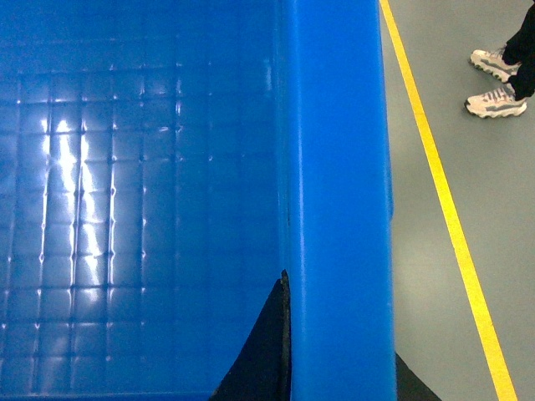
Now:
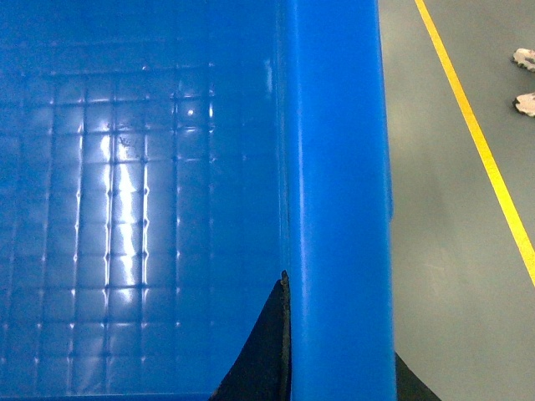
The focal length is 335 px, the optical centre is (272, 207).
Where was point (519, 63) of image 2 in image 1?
[476, 65]
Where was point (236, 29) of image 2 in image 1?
out of view
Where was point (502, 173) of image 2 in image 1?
[446, 174]
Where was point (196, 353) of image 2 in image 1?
out of view
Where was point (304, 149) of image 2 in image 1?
moved
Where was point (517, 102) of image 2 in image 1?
[468, 103]
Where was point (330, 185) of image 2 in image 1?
moved
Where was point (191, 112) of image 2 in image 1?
out of view
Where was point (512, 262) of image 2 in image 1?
[448, 263]
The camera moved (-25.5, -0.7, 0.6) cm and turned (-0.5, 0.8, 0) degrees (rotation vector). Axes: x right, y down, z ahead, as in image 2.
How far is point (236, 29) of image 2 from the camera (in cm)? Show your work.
Same point in image 1: out of view, so can't triangulate
Estimated depth ~ 22.9 cm
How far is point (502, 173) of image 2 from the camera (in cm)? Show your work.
Same point in image 1: (446, 174)
Lens distortion: small
With the camera's turn undone = (446, 174) rotated by (0.5, -0.8, 0) degrees = (440, 171)
Parallax in x = 440 - 502 = -62 px
Pixels from centre = 440 - 272 = 168 px
Depth = (focal length * move right - pixels from centre * move ahead) / parallax = (335 * (-25.5) - 168 * 0.6) / (-62) = (-8542.5 - 100.8) / (-62) = -8643.3 / (-62) = 139.4 cm
